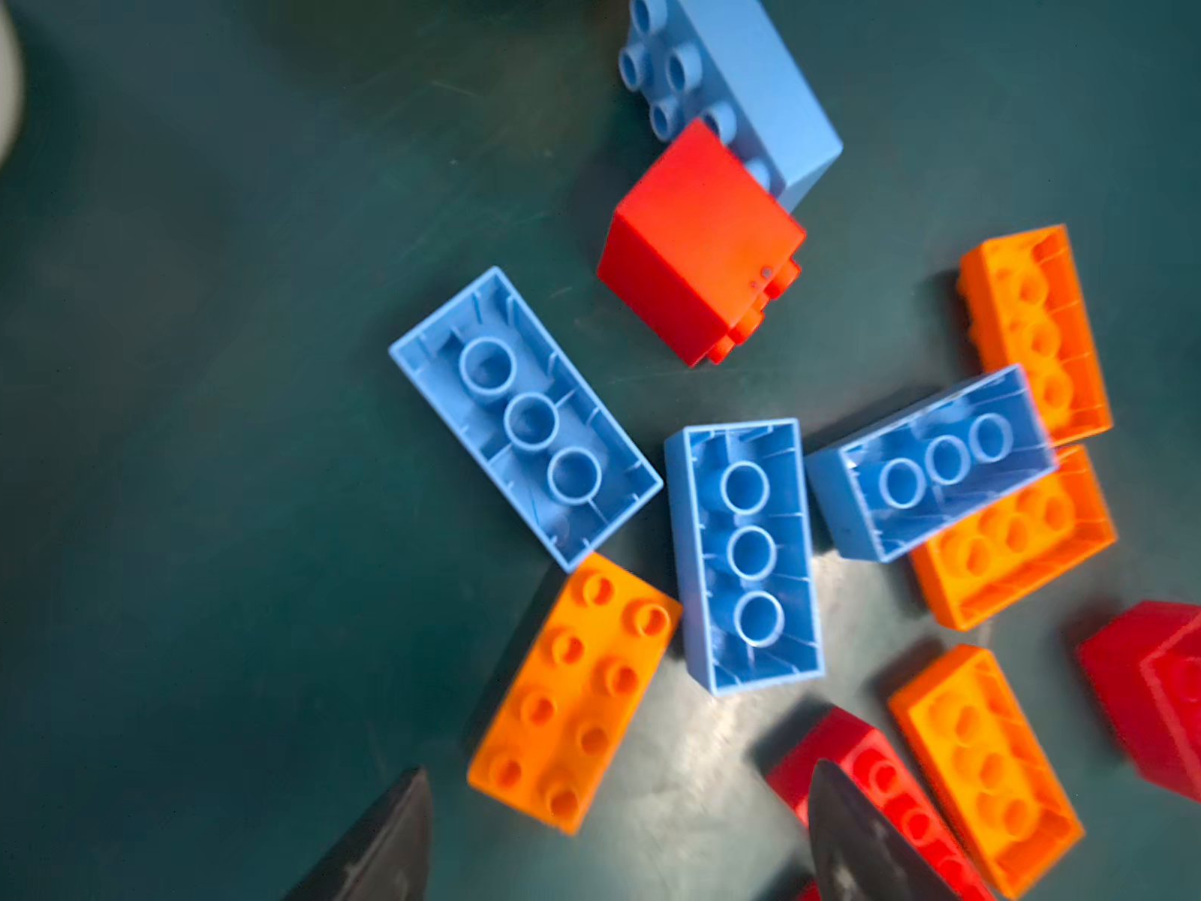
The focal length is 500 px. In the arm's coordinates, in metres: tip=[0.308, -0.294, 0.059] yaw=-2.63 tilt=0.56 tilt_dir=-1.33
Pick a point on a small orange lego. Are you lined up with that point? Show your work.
Small orange lego: pixel (570, 705)
Going straight down, the gripper lands at: (595, 696)
Error right in the image ~ -0.007 m
Error up in the image ~ -0.002 m
Image right, in the arm's axes = (cos(yaw), sin(yaw)) = (cos(-2.63), sin(-2.63)) = (-0.872, -0.490)
Image up, in the arm's axes = (-sin(yaw), cos(yaw)) = (0.490, -0.872)
Move = error right * image right + error up * image up = -0.007 * (-0.872, -0.490) + (-0.002) * (0.490, -0.872) = (0.005, 0.005) m
Target = tip + move = (0.308, -0.294) + (0.005, 0.005) = (0.313, -0.289) m
Distance to move = sqrt(0.005**2 + 0.005**2) = 0.007 m
Lined up (within 0.02 m)? 0.007 < 0.02, so yes
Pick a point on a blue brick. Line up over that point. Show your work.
Blue brick: pixel (735, 467)
Going straight down, the gripper lands at: (595, 696)
Error right in the image ~ 0.035 m
Error up in the image ~ 0.056 m
Image right, in the arm's axes = (cos(yaw), sin(yaw)) = (cos(-2.63), sin(-2.63)) = (-0.872, -0.490)
Image up, in the arm's axes = (-sin(yaw), cos(yaw)) = (0.490, -0.872)
Move = error right * image right + error up * image up = 0.035 * (-0.872, -0.490) + 0.056 * (0.490, -0.872) = (-0.003, -0.066) m
Target = tip + move = (0.308, -0.294) + (-0.003, -0.066) = (0.305, -0.360) m
Distance to move = sqrt((-0.003)**2 + (-0.066)**2) = 0.066 m
Lined up before moving (within 0.02 m)? 0.066 >= 0.02, so no
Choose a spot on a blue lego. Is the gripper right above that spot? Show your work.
Blue lego: pixel (480, 358)
Going straight down, the gripper lands at: (595, 696)
Error right in the image ~ -0.030 m
Error up in the image ~ 0.079 m
Image right, in the arm's axes = (cos(yaw), sin(yaw)) = (cos(-2.63), sin(-2.63)) = (-0.872, -0.490)
Image up, in the arm's axes = (-sin(yaw), cos(yaw)) = (0.490, -0.872)
Move = error right * image right + error up * image up = -0.030 * (-0.872, -0.490) + 0.079 * (0.490, -0.872) = (0.065, -0.054) m
Target = tip + move = (0.308, -0.294) + (0.065, -0.054) = (0.373, -0.348) m
Distance to move = sqrt(0.065**2 + (-0.054)**2) = 0.085 m
Lined up (within 0.02 m)? 0.085 >= 0.02, so no
